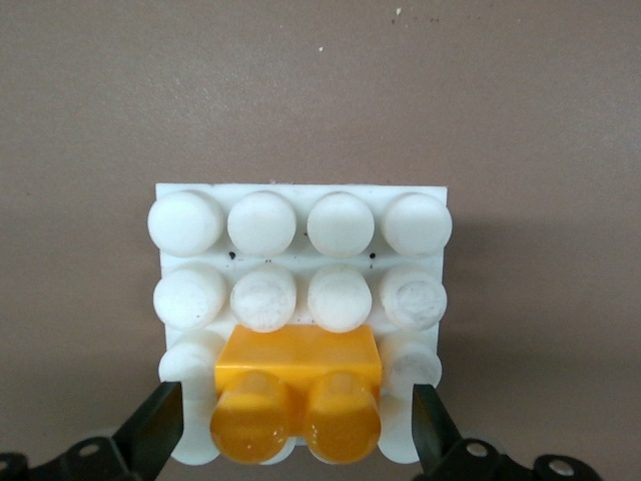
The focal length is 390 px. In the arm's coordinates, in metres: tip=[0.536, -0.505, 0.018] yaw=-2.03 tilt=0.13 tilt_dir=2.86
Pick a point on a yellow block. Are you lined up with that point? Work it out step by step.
Yellow block: pixel (299, 366)
Spot straight below the gripper: (299, 391)
Error right in the image ≈ 0.002 m
Error up in the image ≈ 0.021 m
Image right, in the arm's axes = (cos(yaw), sin(yaw)) = (cos(-2.03), sin(-2.03)) = (-0.443, -0.896)
Image up, in the arm's axes = (-sin(yaw), cos(yaw)) = (0.896, -0.443)
Move = error right × image right + error up × image up = 0.002 × (-0.443, -0.896) + 0.021 × (0.896, -0.443) = (0.018, -0.011) m
New position = tip + move = (0.536, -0.505) + (0.018, -0.011) = (0.554, -0.516) m
Distance to move = √(0.018² + (-0.011)²) = 0.021 m
Lined up (within 0.02 m)? 0.021 ≥ 0.02, so no
